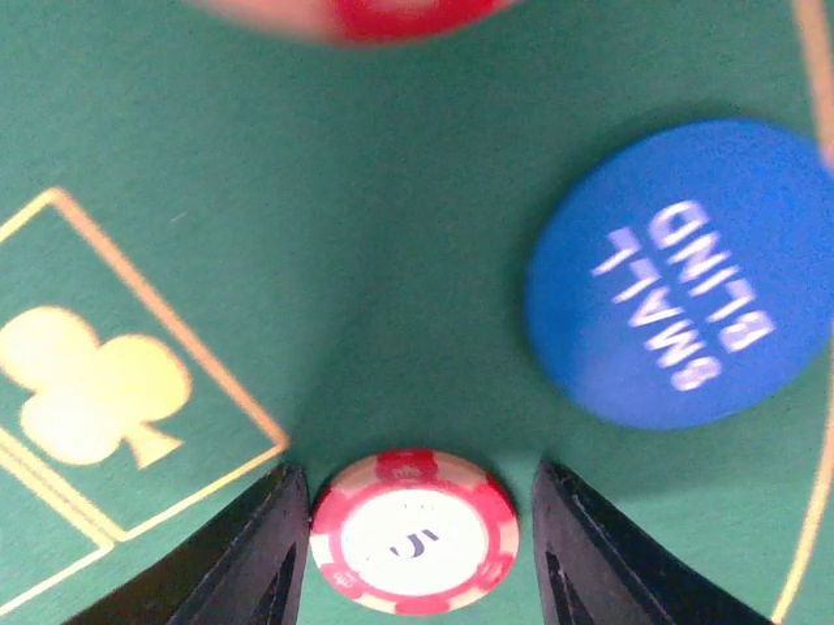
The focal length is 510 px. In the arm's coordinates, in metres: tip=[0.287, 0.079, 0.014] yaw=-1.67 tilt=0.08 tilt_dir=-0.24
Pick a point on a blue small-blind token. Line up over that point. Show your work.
Blue small-blind token: pixel (684, 274)
Going straight down, the gripper lands at: (422, 495)
Gap right in the image ≈ 0.039 m
Gap up in the image ≈ 0.044 m
Image right, in the arm's axes = (cos(yaw), sin(yaw)) = (cos(-1.67), sin(-1.67)) = (-0.099, -0.995)
Image up, in the arm's axes = (-sin(yaw), cos(yaw)) = (0.995, -0.099)
Move = gap right × image right + gap up × image up = 0.039 × (-0.099, -0.995) + 0.044 × (0.995, -0.099) = (0.040, -0.043) m
New position = tip + move = (0.287, 0.079) + (0.040, -0.043) = (0.327, 0.036) m
Distance to move = √(0.040² + (-0.043)²) = 0.059 m
Lined up to begin with (within 0.02 m)? 0.059 ≥ 0.02, so no
